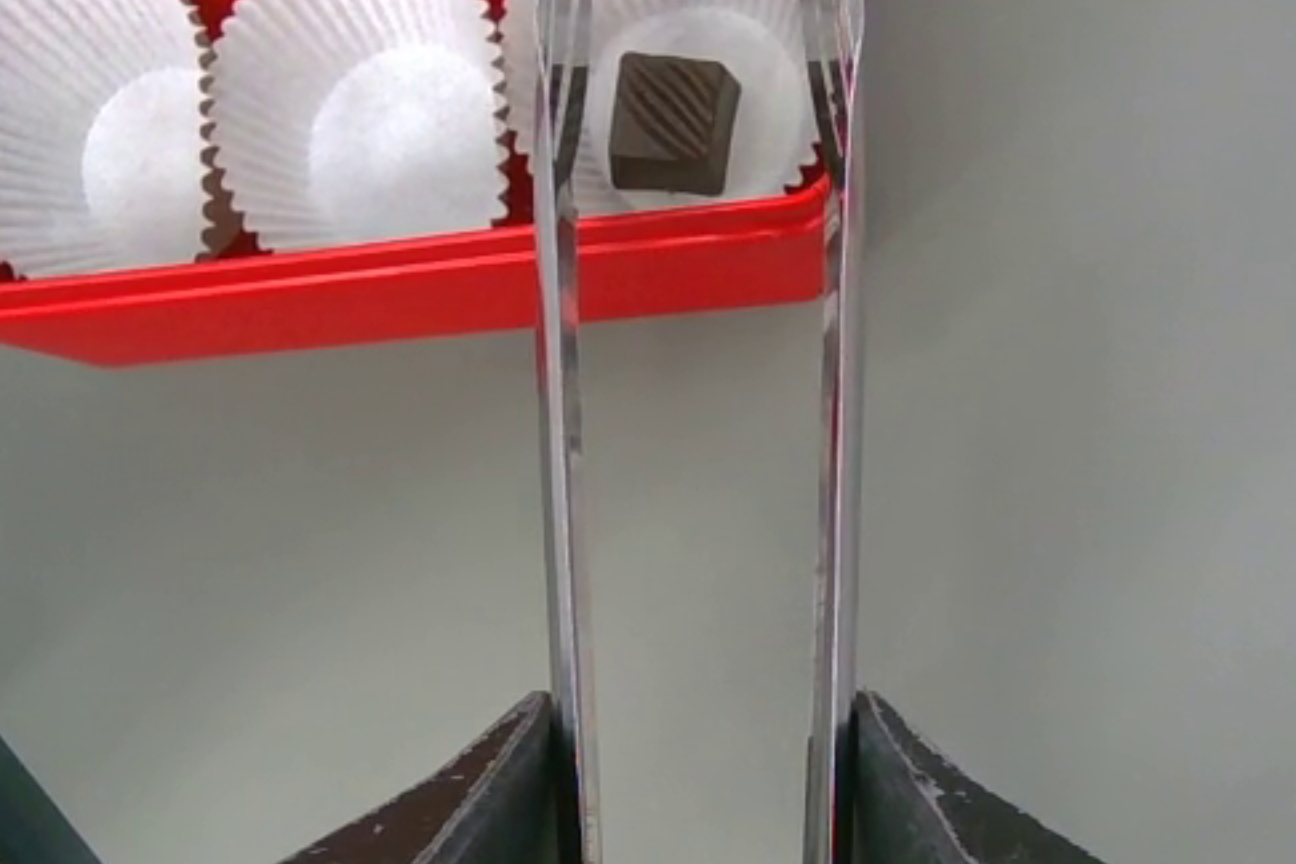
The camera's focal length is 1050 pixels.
Input: Does a 0.05 m opening suffice to grasp the chocolate near <673, 110> across its width?
Output: Yes.
